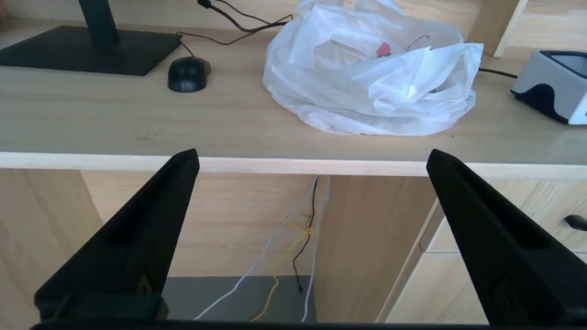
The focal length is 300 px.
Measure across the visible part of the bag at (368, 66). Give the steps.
Real size: about 25.6 cm
Edges: (265, 64), (478, 70)
Size in pixels = sqrt((478 - 265)^2 + (70 - 64)^2) = 213 px
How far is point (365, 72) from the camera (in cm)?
31.3
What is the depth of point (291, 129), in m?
0.343
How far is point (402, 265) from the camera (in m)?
0.461
